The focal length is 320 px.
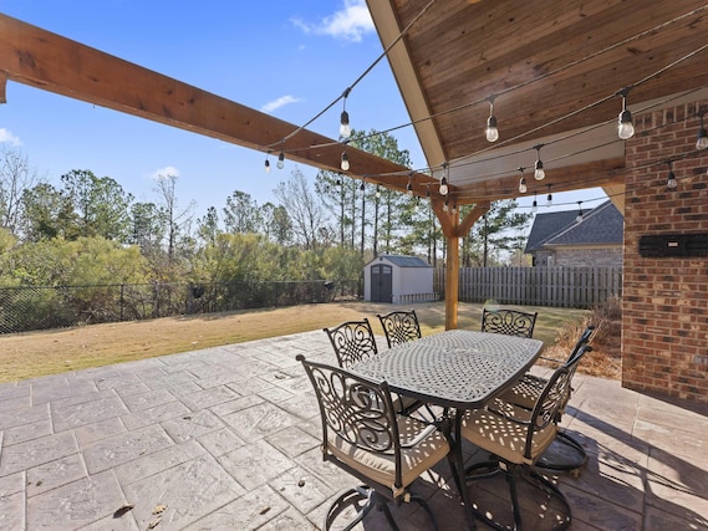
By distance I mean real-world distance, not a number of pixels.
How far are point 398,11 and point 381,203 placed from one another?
44.2ft

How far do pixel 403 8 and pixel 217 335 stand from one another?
19.7 feet

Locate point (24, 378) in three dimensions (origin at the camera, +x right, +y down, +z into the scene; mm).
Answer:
(-3742, 1286, 3746)

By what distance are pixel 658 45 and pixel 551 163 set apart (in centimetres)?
160

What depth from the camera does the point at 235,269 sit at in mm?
10285

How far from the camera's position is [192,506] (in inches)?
68.3

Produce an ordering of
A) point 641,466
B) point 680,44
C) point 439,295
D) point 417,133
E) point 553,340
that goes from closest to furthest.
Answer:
point 641,466 → point 680,44 → point 417,133 → point 553,340 → point 439,295

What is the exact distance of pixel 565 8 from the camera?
2779 millimetres

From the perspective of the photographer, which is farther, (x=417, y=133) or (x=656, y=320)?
(x=417, y=133)

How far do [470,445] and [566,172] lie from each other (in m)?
3.70

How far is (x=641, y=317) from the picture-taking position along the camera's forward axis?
3.11 m

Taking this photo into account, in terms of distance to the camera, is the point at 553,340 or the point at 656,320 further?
the point at 553,340

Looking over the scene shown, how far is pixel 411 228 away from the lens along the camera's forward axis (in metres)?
16.3

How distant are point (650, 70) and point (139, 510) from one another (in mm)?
5169

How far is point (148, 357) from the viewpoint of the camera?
460cm

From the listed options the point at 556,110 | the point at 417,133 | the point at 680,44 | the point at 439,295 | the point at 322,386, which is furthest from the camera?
the point at 439,295

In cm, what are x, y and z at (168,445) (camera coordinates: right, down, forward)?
(-132, 129, 232)

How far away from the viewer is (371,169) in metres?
3.98

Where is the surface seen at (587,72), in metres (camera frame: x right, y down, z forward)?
(2.38, -1.96, 3.14)

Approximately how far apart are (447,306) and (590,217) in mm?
12534

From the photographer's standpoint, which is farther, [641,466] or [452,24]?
[452,24]

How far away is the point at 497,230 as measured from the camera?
1625cm

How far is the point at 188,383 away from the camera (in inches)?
137
